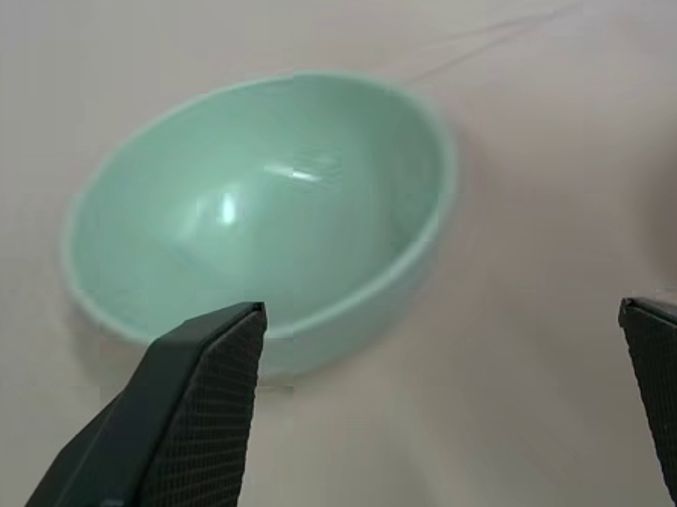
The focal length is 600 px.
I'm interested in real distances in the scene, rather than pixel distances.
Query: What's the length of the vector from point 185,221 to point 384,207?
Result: 9.1 centimetres
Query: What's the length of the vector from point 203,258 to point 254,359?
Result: 18.0 centimetres
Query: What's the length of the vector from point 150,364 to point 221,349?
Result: 1.0 centimetres
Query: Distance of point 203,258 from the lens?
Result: 27.2 centimetres
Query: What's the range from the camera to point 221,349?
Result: 8.1 centimetres
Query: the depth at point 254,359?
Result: 9.9 centimetres
